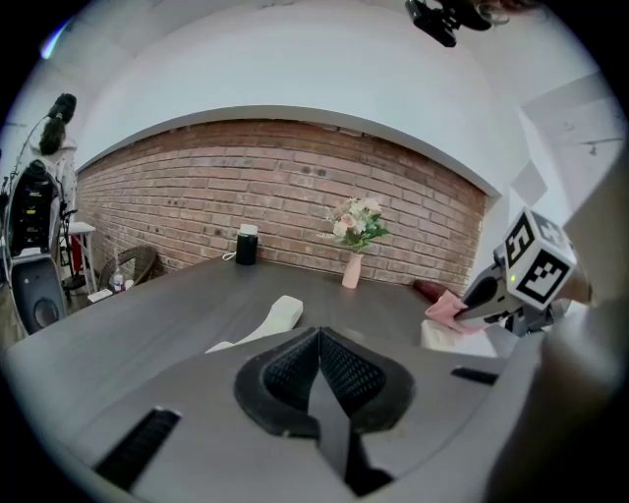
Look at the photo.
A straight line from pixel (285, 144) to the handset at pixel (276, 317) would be 28.7 inches long.
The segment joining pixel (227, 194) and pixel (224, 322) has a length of 25.4 inches.
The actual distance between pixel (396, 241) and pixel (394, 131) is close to 19.8 inches.
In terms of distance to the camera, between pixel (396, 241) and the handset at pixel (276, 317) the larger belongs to pixel (396, 241).
